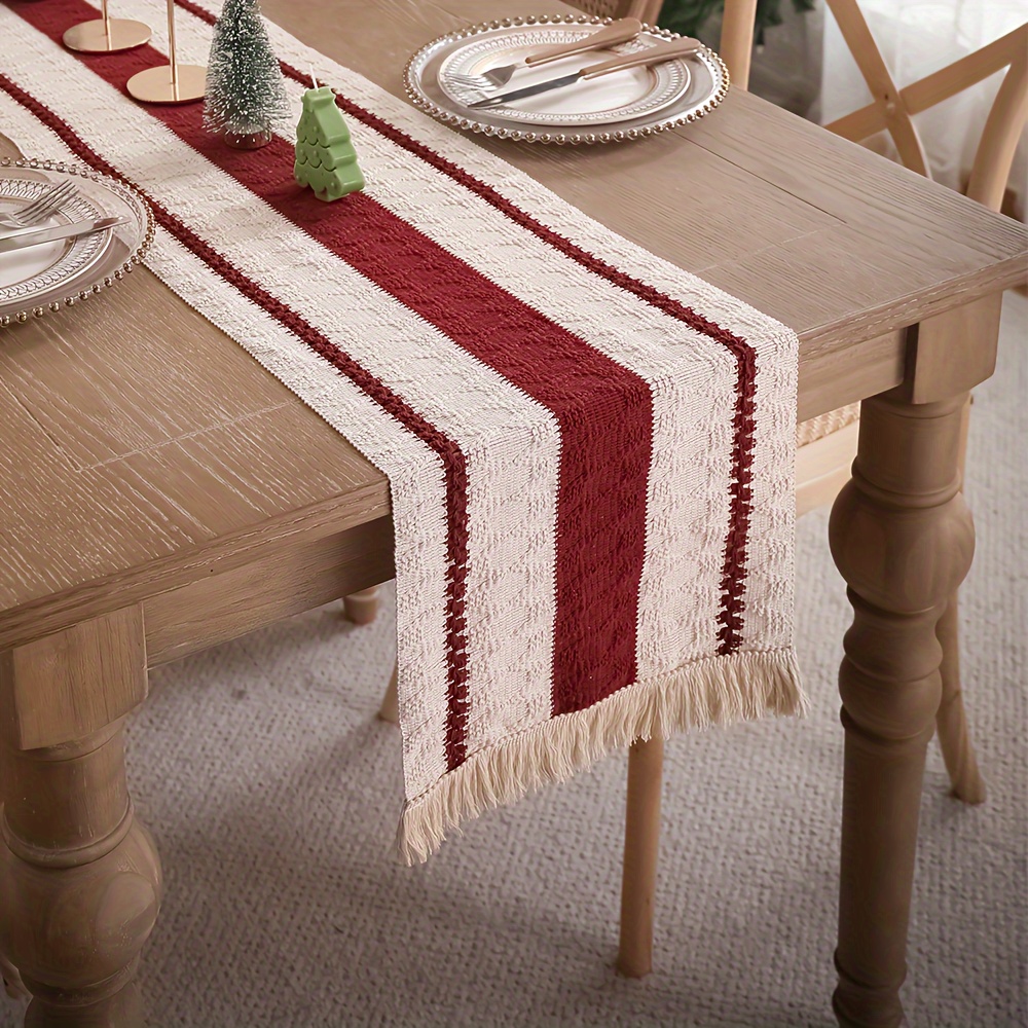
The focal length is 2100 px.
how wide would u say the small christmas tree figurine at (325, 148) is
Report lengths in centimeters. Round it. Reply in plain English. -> The true width of the small christmas tree figurine at (325, 148) is 5 cm.
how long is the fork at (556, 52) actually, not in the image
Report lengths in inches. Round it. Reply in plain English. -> Physically, the fork at (556, 52) is about 7 in in length.
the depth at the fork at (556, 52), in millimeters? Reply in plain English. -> The fork at (556, 52) is at a depth of 2049 mm.
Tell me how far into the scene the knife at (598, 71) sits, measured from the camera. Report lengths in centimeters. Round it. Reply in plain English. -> The depth of the knife at (598, 71) is 201 cm.
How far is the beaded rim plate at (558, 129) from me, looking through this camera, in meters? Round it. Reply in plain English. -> From the viewpoint of this photo, the beaded rim plate at (558, 129) is 1.95 m away.
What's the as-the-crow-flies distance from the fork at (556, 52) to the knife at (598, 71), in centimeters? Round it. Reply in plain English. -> The distance of the fork at (556, 52) from the knife at (598, 71) is about 6 cm.
